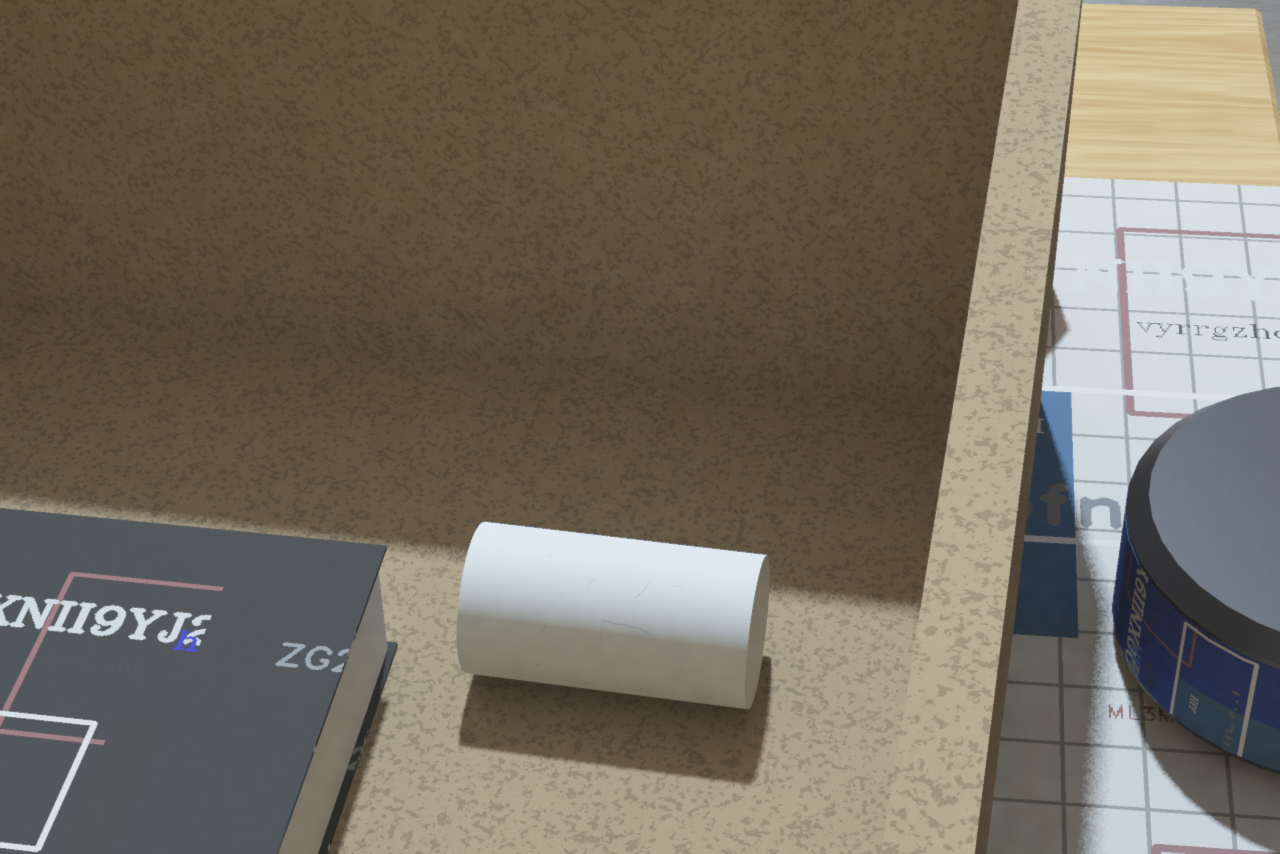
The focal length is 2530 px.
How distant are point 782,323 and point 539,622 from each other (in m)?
0.108

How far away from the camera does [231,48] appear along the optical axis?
1.746 ft

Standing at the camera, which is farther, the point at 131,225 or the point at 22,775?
the point at 131,225

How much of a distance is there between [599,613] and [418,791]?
4.7 cm

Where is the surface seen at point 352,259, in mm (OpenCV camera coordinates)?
(-64, -37, 562)

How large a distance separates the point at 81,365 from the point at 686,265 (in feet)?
0.465

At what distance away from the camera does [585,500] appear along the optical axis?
0.535m

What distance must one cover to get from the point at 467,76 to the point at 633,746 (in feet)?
0.475

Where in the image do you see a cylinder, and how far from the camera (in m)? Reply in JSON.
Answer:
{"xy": [613, 614], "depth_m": 0.472}

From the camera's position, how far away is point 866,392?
0.557 metres

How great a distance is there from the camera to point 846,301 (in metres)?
0.543

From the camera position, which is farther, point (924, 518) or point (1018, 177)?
point (924, 518)

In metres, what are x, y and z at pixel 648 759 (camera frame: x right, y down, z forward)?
(0.002, 0.063, 0.478)

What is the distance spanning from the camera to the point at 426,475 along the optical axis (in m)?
0.543

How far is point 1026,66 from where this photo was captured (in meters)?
0.445

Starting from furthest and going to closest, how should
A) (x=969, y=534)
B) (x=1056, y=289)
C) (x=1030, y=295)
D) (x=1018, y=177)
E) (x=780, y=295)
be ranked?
1. (x=1056, y=289)
2. (x=780, y=295)
3. (x=1018, y=177)
4. (x=1030, y=295)
5. (x=969, y=534)

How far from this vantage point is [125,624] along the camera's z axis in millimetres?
470

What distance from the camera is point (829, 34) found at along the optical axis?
1.646ft
